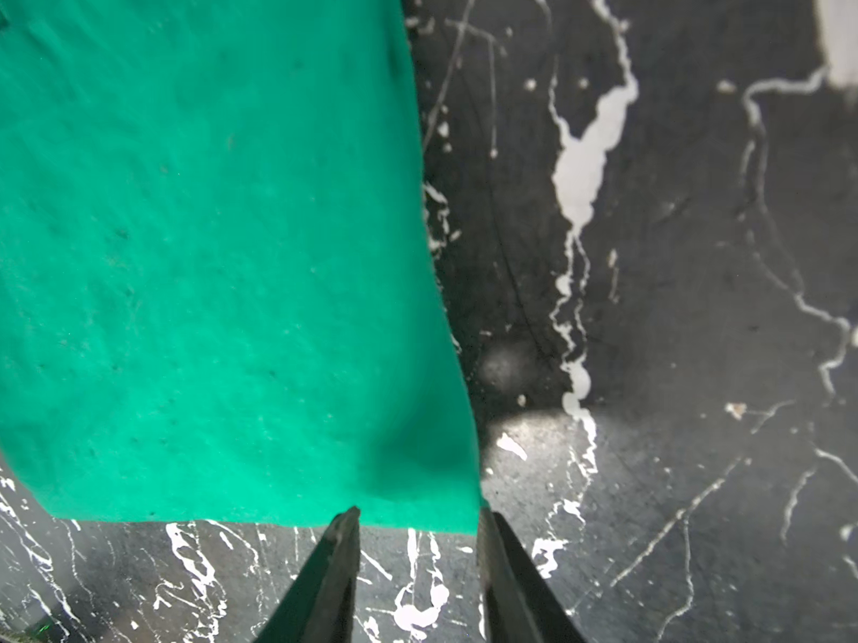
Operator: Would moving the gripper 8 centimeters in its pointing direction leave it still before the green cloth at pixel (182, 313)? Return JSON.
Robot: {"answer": false}
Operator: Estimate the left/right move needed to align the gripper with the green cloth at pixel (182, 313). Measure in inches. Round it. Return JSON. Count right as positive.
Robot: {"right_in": -3}
